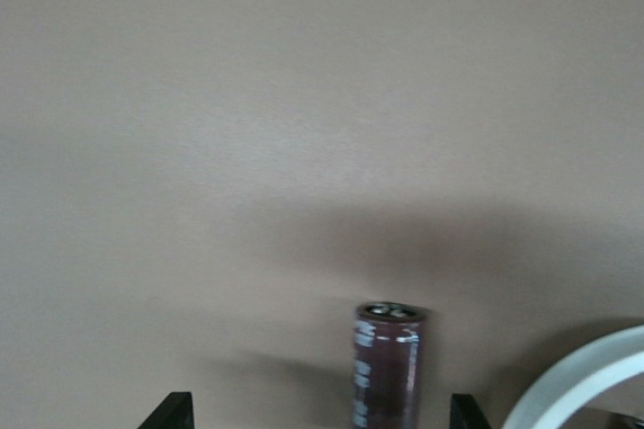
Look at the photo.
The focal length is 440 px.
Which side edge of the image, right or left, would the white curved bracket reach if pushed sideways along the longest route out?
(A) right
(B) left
B
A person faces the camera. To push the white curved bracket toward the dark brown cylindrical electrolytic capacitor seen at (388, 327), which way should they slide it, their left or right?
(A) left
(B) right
B
